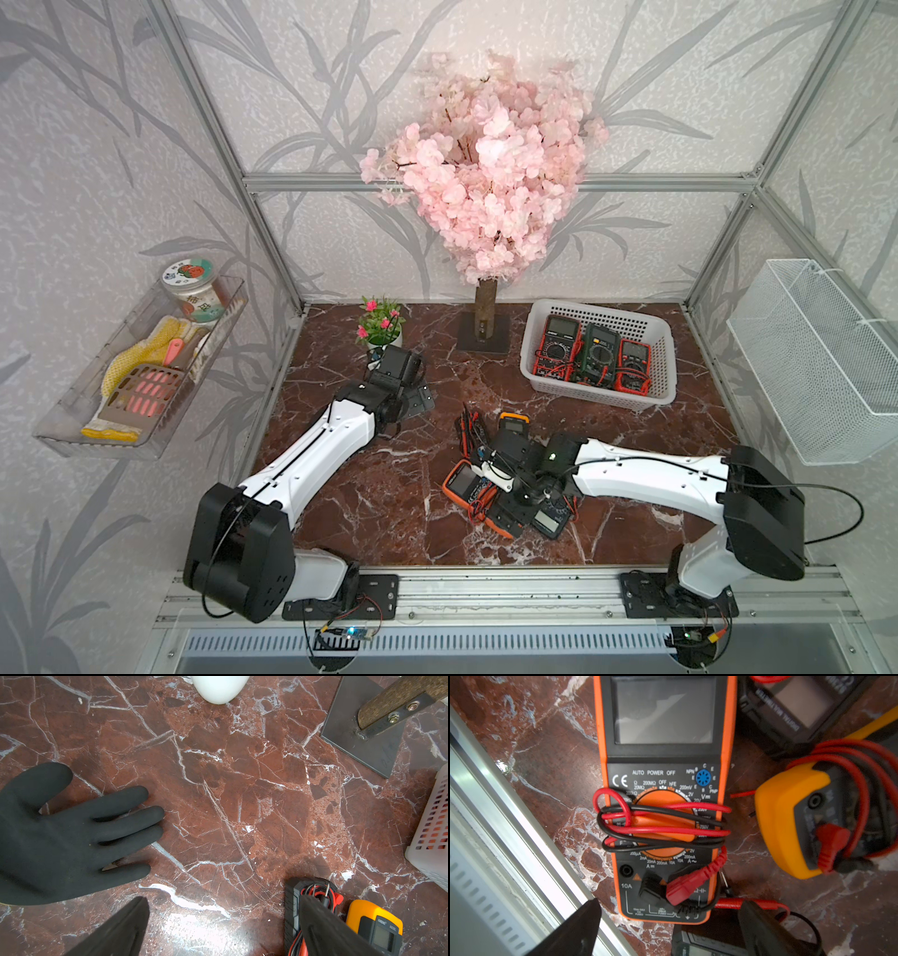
From the fingertips, how far forward (along the gripper axis) is the orange multimeter at x=663, y=748 in inches? Number only.
Answer:
1.4
Left or right: where is the yellow meter at x=789, y=826 relative to the jaws?
Answer:
right
Calculate the tool-frame translation, excluding approach, that aligns the gripper with the orange multimeter at x=663, y=748. Give it in inches.
Answer:
0.2 to the left and 3.1 up
depth from camera for the yellow meter at x=789, y=826
Give it in inches. Number only.
Answer:
3.5
